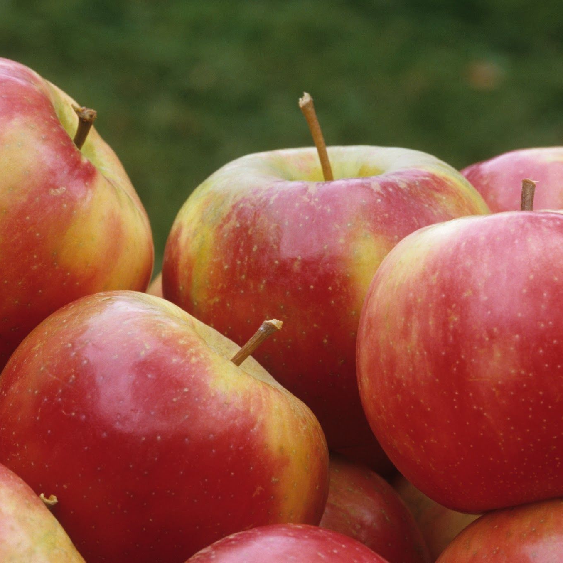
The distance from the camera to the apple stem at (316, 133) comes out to 0.36 m.
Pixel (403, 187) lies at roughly 0.34 m from the camera.
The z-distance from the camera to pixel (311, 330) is 0.33 m.
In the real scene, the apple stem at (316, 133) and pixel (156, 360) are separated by 0.10 m, point to point.
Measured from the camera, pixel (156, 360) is 0.29 m away.
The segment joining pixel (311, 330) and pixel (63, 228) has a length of 0.06 m.
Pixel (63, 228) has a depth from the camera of 0.32 m.
